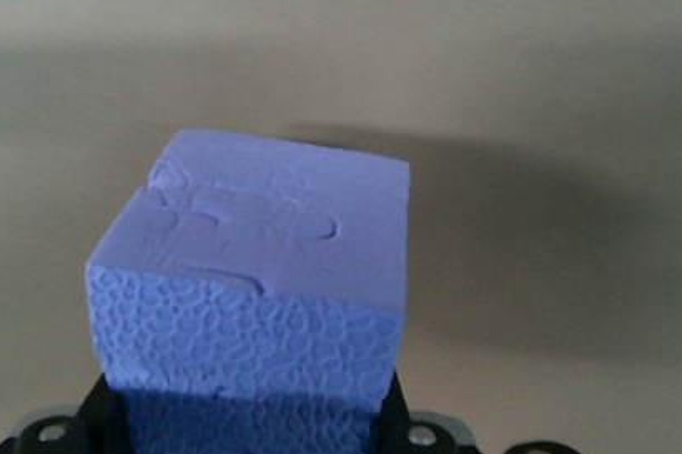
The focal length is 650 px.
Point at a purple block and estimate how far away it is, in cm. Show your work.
Pixel: (247, 280)
Endpoints: (89, 287), (397, 346)
Span in the image = √((397 − 89)² + (346 − 287)²) = 314 px
Physical span ≈ 5.6 cm
Depth = focal length × physical span ÷ span in the image = 650 × 5.6 ÷ 314 = 11.6 cm
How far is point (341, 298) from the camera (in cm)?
11.3
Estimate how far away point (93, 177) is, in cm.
22.2
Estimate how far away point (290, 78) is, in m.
0.21
